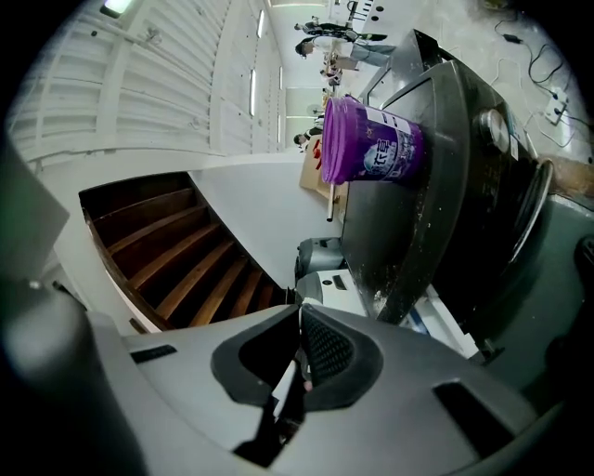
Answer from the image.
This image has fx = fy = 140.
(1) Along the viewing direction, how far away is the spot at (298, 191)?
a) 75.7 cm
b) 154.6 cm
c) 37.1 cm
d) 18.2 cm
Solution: b
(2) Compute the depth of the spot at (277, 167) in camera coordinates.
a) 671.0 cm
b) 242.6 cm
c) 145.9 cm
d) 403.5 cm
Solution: c
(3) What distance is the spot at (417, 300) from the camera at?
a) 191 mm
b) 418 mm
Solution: a
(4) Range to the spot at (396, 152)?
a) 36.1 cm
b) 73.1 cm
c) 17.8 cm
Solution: c
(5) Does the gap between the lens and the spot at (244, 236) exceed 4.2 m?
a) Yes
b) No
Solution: b
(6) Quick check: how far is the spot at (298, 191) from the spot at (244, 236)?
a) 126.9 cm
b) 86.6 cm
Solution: b
